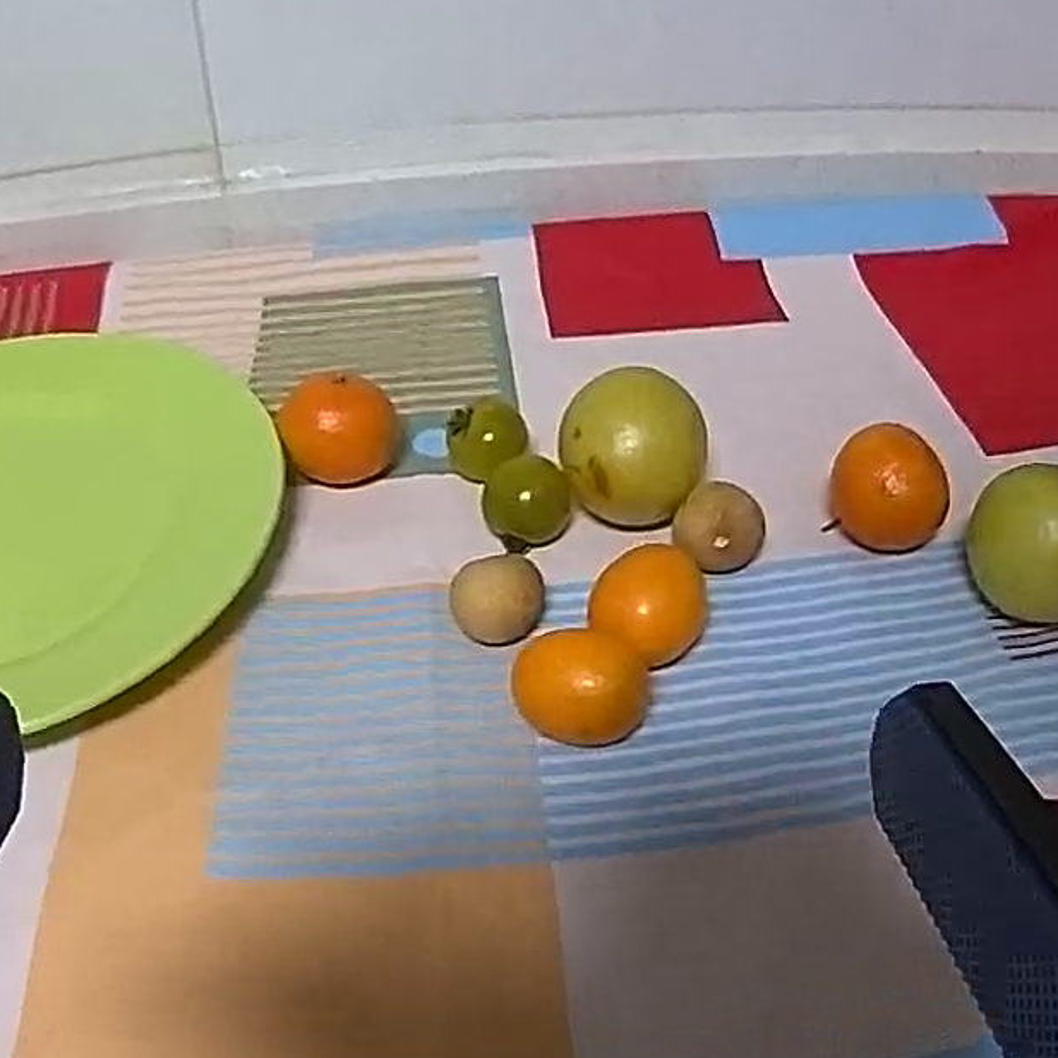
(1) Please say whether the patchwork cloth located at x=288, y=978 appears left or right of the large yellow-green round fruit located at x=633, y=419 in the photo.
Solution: left
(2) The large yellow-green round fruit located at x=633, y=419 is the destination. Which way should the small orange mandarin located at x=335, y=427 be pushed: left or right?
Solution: right
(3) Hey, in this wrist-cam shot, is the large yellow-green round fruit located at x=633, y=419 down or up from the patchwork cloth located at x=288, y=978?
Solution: up
